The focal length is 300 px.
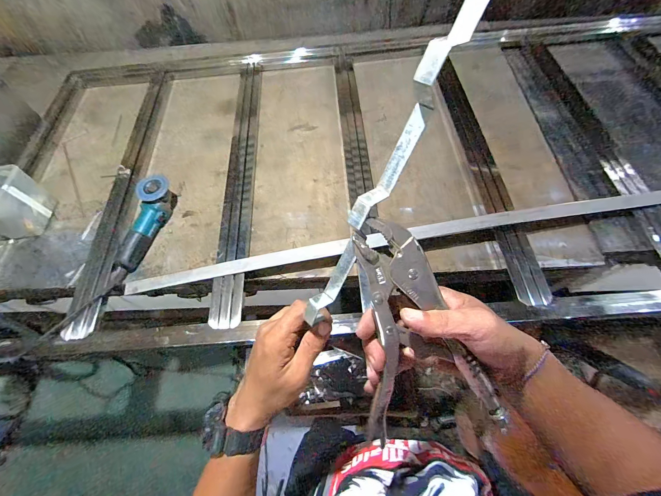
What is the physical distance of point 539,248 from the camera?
812mm

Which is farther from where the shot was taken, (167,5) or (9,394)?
(167,5)

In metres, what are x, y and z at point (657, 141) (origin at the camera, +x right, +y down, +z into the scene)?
(1.053, -0.343, 0.960)

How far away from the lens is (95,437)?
4.941 ft

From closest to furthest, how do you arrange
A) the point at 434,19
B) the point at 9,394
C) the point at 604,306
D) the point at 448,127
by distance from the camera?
the point at 604,306 → the point at 448,127 → the point at 9,394 → the point at 434,19

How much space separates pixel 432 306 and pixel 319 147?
0.900 meters

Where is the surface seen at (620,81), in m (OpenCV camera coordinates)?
(1.078, -0.618, 1.105)

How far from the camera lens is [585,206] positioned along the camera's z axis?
2.811ft

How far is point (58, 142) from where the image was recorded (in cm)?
111.9

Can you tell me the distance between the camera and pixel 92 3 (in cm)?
174.3

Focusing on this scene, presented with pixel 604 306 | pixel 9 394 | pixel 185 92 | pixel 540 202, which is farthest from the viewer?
pixel 9 394

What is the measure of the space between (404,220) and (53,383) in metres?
1.835

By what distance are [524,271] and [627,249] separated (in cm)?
30.3

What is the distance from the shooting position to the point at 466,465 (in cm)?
38.8

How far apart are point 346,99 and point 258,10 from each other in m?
1.137

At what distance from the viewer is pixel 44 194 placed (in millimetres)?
980

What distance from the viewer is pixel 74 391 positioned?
59.45 inches

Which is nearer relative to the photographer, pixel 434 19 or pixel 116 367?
pixel 116 367

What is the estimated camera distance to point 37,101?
3.736 feet

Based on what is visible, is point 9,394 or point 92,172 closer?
point 92,172

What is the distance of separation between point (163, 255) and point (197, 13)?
1.698m

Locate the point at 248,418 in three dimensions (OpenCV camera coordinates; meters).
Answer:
(-0.087, 0.181, 0.315)

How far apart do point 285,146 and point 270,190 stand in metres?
0.197
